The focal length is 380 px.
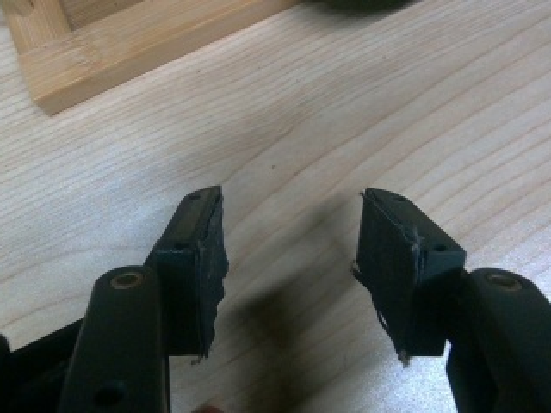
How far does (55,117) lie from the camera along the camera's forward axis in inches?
5.12

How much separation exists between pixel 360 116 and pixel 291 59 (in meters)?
0.033

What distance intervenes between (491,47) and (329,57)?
57mm

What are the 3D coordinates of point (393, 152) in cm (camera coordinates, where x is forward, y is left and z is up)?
(12.5, -3.9, 1.8)

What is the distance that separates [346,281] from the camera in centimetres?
11.4

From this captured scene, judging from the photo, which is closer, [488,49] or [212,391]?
[212,391]

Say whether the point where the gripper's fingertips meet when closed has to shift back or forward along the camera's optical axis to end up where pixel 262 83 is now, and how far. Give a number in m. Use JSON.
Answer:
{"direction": "forward", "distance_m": 0.019}

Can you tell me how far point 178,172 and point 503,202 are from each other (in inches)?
4.12

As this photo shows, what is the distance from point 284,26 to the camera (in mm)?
139

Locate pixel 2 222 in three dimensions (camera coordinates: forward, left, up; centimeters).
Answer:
(12.0, 9.1, -0.5)

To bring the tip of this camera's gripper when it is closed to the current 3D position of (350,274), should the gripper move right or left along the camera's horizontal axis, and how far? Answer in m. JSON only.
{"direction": "right", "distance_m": 0.018}

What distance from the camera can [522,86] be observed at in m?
0.131

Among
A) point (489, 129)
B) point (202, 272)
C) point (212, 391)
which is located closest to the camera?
point (202, 272)

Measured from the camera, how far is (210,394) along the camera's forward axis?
0.106 m

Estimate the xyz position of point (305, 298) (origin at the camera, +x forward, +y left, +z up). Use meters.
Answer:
(0.113, -0.009, -0.028)

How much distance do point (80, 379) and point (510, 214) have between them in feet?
0.404

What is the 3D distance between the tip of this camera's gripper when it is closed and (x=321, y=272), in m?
0.016

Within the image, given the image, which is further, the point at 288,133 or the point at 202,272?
the point at 288,133

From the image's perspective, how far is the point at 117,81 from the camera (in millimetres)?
131

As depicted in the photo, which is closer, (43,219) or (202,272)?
(202,272)

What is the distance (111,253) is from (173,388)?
1.78 inches

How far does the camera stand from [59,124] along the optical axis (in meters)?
0.129

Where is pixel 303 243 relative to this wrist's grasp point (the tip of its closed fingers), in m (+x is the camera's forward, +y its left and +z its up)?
(0.003, -0.004, -0.004)

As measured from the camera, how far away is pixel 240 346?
0.109 meters

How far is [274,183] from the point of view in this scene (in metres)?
0.123

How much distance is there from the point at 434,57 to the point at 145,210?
0.373 ft

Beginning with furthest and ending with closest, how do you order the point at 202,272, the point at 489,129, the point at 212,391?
the point at 489,129 → the point at 212,391 → the point at 202,272
